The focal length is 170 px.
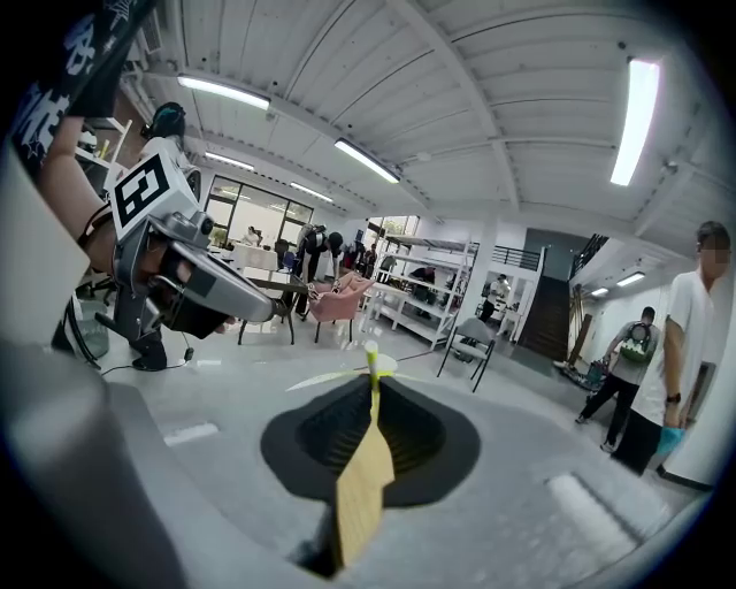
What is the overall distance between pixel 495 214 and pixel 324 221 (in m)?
5.178

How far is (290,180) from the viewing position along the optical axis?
180.31 inches

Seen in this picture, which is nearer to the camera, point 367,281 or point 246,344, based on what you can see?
point 246,344

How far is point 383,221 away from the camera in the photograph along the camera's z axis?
5668 millimetres

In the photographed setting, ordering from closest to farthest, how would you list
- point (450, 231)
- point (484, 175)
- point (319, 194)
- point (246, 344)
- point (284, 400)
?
point (284, 400) < point (246, 344) < point (484, 175) < point (319, 194) < point (450, 231)

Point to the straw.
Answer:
(370, 358)

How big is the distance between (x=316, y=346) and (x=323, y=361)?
0.294 meters

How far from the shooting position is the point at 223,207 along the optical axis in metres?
4.347

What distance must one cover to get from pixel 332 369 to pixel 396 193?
4159 mm

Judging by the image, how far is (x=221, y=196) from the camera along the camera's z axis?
4189 mm

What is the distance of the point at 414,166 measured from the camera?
2686mm

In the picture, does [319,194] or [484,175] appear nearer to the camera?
[484,175]

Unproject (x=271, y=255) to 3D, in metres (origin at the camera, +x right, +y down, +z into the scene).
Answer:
(-2.105, -0.750, 3.383)

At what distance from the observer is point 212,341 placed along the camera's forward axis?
1.321 metres

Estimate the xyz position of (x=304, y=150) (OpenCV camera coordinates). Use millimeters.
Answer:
(-1370, -2904, 2877)

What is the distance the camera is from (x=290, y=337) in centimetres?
195.9

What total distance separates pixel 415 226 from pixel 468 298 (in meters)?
3.771

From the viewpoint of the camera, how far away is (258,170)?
4.149m
